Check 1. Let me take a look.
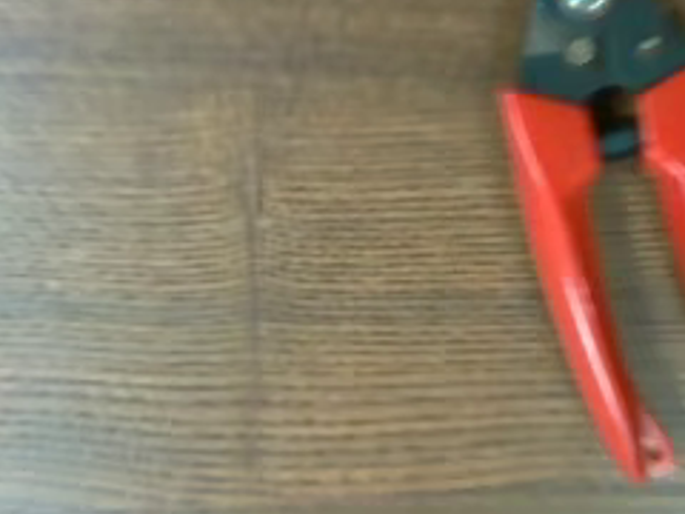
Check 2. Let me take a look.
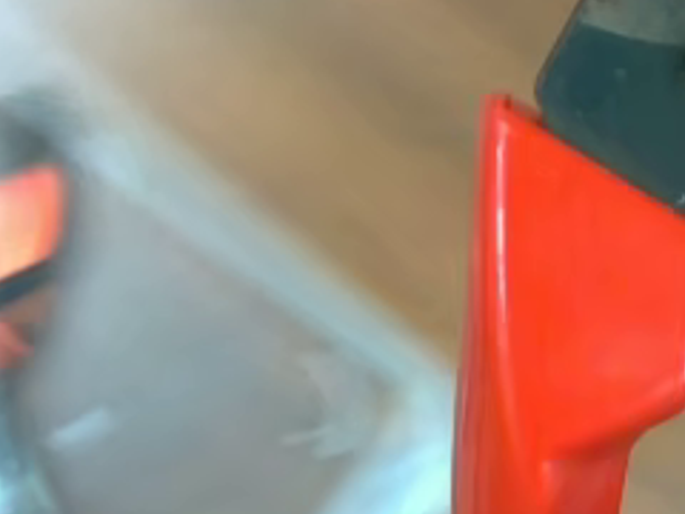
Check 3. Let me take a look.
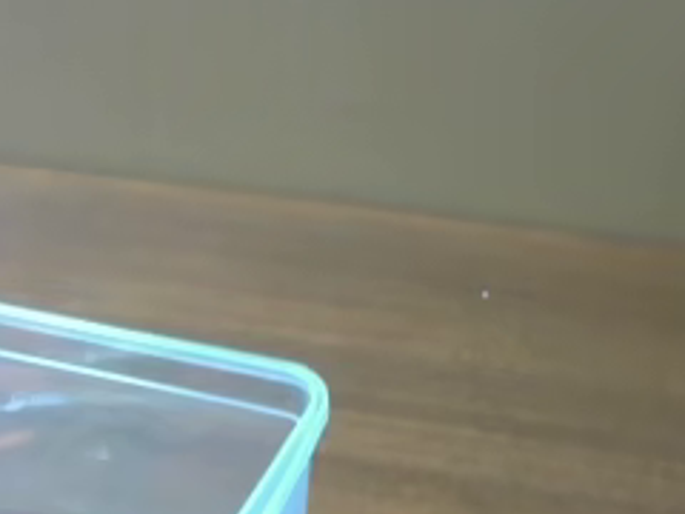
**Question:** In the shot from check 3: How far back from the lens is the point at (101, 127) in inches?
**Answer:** Around 27.1 in.

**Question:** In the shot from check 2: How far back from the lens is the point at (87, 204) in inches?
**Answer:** Its depth is about 13.9 in.

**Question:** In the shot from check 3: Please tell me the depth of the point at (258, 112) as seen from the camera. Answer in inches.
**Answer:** Maybe 25.7 in.

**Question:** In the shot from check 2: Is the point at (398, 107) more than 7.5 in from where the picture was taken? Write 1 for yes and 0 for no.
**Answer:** 1

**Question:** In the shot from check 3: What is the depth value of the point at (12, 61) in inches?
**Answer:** 26.9 in, roughly.

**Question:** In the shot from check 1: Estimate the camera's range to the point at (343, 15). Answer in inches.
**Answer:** Somewhere near 8.4 in.

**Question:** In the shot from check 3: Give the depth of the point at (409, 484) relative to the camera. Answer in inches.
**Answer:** I'd estimate 15.6 in.

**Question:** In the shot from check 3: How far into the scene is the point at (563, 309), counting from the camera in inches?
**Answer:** Estimated at 20.6 in.

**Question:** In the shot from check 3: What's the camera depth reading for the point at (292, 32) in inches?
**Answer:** Its depth is about 24.4 in.

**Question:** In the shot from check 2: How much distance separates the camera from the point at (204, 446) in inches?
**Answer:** It's about 13.7 in away.

